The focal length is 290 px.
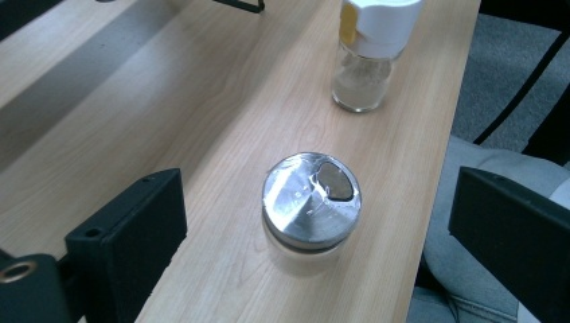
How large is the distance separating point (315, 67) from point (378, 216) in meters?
0.248

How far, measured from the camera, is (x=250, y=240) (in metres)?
0.320

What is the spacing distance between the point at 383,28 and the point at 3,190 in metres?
0.466

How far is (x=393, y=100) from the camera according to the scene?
0.422 meters

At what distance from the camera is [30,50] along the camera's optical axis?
1.531ft

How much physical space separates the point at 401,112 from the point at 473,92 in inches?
39.70

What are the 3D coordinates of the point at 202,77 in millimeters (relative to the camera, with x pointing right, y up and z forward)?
(-126, 128, 443)

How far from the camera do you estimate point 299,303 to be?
0.290 metres

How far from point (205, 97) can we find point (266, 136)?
0.375ft

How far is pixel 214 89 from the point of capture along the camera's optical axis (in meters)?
0.431

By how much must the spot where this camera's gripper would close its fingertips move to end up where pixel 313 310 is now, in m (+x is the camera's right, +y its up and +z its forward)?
(0.019, -0.139, 0.173)

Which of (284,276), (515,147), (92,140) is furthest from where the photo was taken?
(515,147)

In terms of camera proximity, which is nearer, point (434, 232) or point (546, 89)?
point (434, 232)

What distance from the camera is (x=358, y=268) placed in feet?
1.008

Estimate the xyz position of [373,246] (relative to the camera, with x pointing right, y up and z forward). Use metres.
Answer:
(0.096, -0.093, 0.318)

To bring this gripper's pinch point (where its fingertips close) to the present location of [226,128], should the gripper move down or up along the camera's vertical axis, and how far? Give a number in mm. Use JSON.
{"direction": "up", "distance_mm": 52}

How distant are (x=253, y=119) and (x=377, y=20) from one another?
0.197 m

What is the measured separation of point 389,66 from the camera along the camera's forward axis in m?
0.332

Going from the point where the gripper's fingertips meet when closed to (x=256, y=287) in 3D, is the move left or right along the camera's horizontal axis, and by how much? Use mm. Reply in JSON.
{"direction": "left", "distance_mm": 39}

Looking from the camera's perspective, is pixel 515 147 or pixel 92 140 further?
pixel 515 147

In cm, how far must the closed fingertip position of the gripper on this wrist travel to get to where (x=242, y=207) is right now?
23.8

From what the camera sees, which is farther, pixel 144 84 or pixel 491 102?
pixel 491 102

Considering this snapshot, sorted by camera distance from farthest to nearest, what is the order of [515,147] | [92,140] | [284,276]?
[515,147], [92,140], [284,276]

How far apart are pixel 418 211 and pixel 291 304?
178mm

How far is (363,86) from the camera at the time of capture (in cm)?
35.3

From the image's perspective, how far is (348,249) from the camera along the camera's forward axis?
31.7cm

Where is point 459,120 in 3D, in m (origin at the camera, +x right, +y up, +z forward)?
(0.666, 0.159, 1.112)
